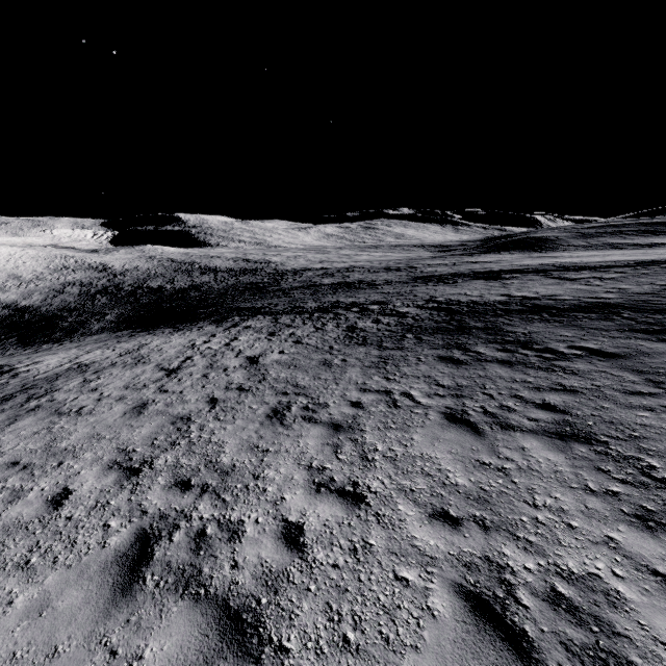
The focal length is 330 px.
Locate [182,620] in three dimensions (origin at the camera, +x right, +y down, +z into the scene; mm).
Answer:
(-1504, 2877, 3330)

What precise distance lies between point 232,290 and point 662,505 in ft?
187

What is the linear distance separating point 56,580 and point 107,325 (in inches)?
2069

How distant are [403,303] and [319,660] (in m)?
21.5

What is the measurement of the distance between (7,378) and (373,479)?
19.2 m

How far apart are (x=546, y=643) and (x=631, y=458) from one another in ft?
12.1

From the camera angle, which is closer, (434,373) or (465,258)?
(434,373)

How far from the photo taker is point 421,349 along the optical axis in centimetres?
1227

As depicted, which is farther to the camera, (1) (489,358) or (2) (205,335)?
(2) (205,335)

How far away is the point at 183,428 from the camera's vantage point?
778 cm

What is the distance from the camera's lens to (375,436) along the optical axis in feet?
21.7

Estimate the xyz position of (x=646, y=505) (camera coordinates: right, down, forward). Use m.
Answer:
(4.02, 2.21, 4.27)

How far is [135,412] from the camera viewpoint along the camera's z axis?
9016 millimetres

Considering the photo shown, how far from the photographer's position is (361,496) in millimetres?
4930

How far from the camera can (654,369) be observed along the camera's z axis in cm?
805

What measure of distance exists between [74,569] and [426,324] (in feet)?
48.0

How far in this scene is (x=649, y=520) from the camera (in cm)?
403

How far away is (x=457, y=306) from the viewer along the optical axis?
62.1 feet

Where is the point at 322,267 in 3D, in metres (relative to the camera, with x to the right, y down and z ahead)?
(-2.48, -14.78, 75.69)

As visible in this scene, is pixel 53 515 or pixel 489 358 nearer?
pixel 53 515

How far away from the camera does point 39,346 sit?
39781 mm

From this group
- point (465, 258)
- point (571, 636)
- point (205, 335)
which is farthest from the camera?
point (465, 258)

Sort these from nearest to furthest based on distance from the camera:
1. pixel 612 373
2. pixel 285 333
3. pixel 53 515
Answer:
pixel 53 515
pixel 612 373
pixel 285 333
